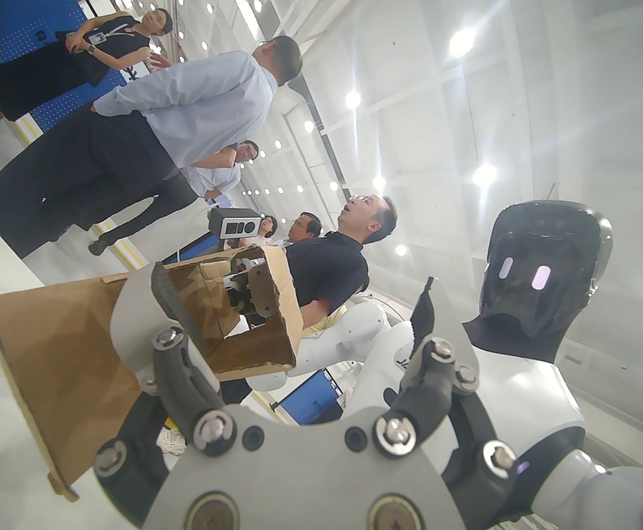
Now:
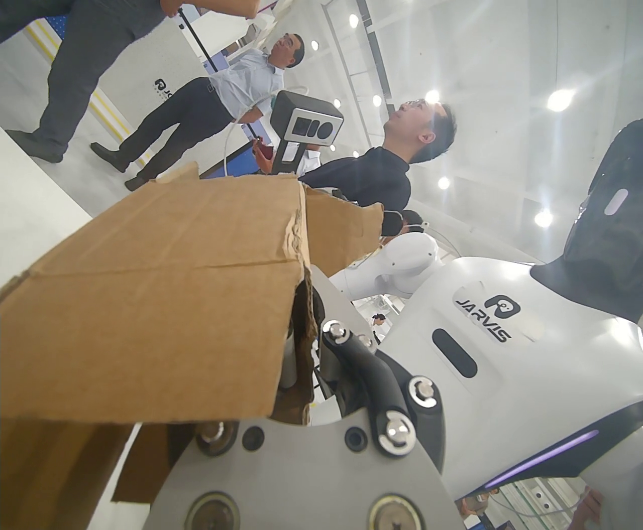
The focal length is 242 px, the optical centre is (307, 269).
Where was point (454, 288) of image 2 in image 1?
[395, 350]
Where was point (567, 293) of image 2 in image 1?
[484, 344]
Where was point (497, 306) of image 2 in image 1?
hidden
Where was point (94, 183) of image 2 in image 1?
[63, 266]
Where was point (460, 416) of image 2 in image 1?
hidden
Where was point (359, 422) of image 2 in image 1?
on the gripper
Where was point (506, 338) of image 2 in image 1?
hidden
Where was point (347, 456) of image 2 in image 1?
on the gripper
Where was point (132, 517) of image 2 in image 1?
out of view
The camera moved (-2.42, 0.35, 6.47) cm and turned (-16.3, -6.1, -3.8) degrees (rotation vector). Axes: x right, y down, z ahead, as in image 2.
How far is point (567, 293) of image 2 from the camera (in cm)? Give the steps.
Match in image 1: (484, 344)
Lens distortion: too large to triangulate
Depth ≈ 27.3 cm
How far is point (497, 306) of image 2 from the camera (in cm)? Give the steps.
Match in image 1: hidden, so can't triangulate
Depth ≈ 27.4 cm
